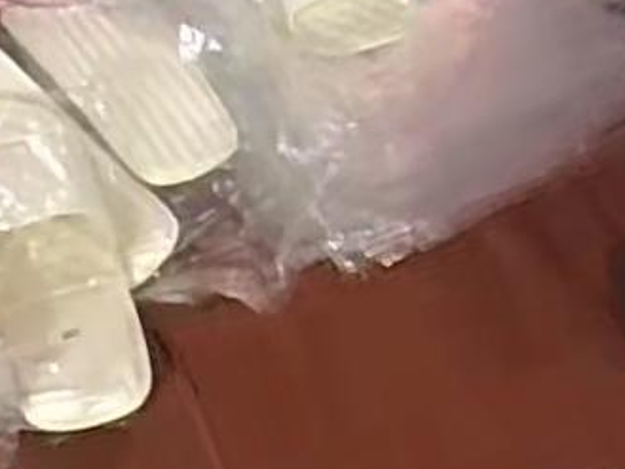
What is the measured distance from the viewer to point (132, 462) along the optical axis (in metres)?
0.708

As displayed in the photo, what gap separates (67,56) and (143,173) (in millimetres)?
119

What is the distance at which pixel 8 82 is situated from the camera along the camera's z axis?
0.813m

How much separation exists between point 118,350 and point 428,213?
0.220 meters

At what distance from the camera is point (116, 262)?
0.741 m

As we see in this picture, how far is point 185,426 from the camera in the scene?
0.700 meters

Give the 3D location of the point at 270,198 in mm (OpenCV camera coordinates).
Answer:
(-26, -23, 762)

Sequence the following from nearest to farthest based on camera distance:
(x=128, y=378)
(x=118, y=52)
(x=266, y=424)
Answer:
1. (x=128, y=378)
2. (x=266, y=424)
3. (x=118, y=52)

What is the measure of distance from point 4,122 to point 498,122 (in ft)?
1.057

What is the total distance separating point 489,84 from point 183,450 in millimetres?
322

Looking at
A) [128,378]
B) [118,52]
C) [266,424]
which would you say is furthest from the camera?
[118,52]

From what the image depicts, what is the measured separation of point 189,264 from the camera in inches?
29.50

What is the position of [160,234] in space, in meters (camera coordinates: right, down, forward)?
(-0.096, 0.000, 0.762)

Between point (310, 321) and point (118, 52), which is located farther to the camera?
point (118, 52)

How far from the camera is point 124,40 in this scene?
0.840 metres

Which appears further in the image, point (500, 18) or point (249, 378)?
point (500, 18)

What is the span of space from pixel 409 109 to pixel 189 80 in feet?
0.492

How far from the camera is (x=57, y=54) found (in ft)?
2.746

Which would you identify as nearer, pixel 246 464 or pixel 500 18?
pixel 246 464

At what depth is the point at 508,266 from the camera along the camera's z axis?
0.762 m

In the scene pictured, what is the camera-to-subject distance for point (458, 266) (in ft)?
2.512

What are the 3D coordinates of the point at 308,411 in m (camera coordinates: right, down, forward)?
(-0.002, 0.111, 0.750)

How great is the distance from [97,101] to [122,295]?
5.61 inches
